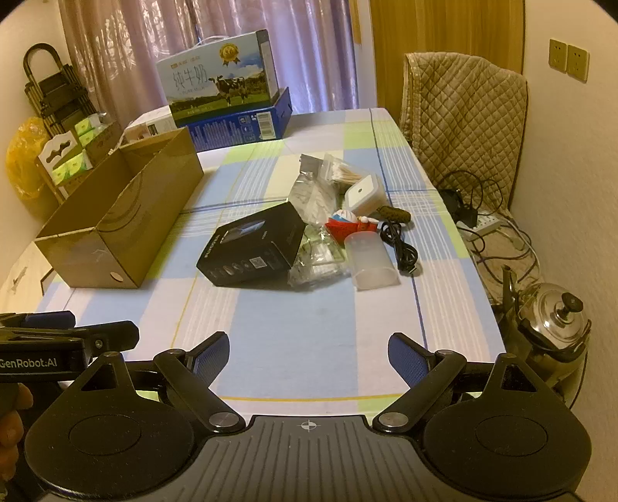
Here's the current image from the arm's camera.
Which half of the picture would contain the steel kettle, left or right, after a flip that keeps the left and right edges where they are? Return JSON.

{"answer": "right"}

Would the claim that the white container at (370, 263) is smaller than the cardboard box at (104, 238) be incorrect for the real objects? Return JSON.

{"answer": "no"}

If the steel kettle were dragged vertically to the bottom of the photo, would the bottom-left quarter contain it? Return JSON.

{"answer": "no"}

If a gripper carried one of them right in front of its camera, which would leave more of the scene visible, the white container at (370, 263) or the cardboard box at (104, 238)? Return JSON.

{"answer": "the white container"}

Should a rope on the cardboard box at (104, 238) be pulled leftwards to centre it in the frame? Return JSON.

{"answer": "no"}

